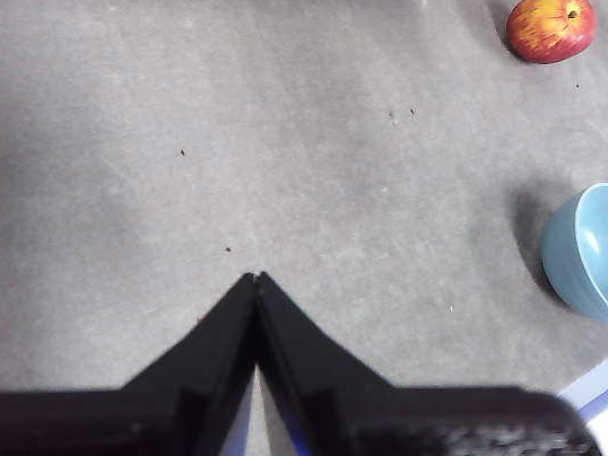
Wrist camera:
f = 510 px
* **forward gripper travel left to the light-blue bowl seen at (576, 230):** 257 mm
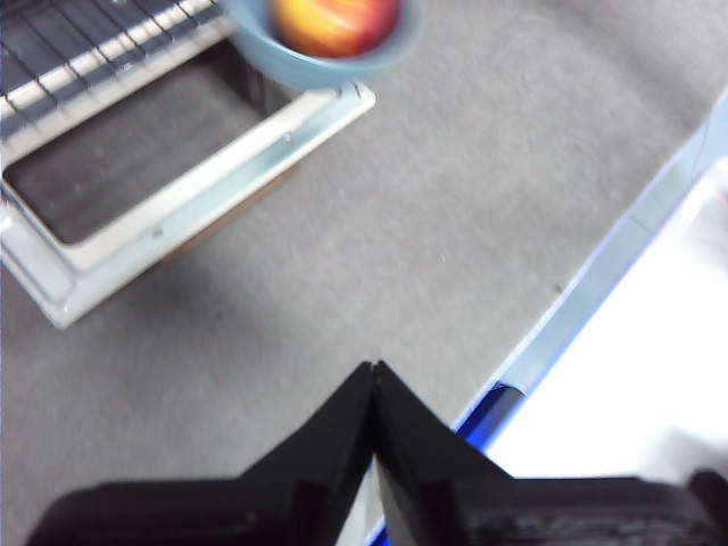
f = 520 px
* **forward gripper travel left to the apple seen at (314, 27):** 255 mm
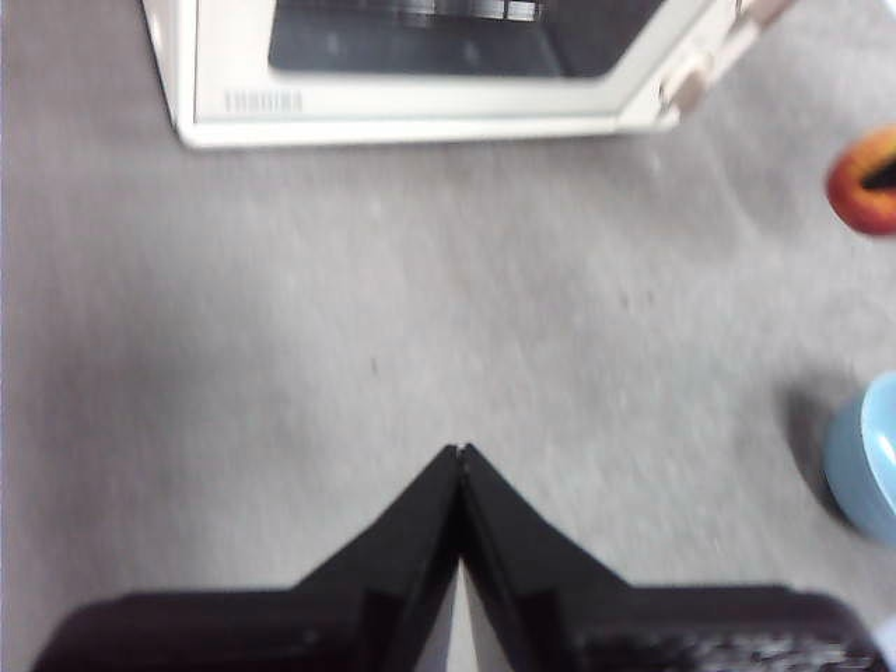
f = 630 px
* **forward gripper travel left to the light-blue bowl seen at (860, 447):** 246 mm
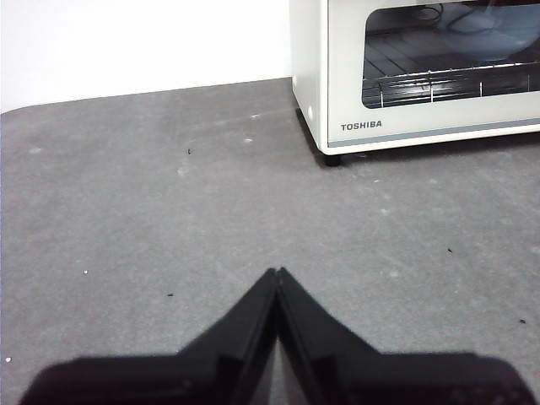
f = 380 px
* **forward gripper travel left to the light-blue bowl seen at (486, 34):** 277 mm
